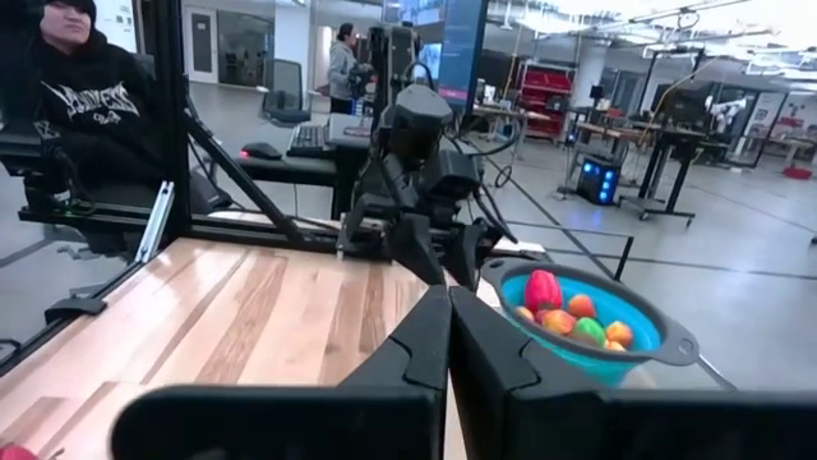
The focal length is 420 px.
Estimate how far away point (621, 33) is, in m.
4.914
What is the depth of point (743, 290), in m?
3.068
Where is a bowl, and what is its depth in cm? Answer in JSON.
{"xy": [665, 344], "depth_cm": 42.4}
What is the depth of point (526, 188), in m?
4.928
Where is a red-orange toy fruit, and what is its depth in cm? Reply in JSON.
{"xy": [557, 320], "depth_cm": 46.4}
